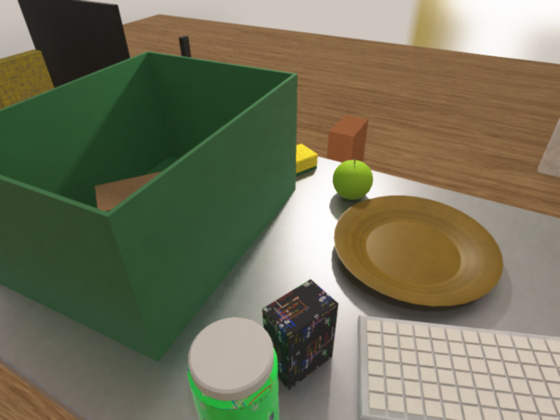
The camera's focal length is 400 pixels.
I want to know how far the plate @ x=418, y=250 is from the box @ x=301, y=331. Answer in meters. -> 0.298 m.
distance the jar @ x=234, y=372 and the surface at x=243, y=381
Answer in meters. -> 0.011 m.
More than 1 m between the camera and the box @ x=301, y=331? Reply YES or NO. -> NO.
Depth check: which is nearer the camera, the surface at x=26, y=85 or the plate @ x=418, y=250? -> The plate @ x=418, y=250.
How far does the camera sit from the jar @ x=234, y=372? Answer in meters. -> 0.315 m.
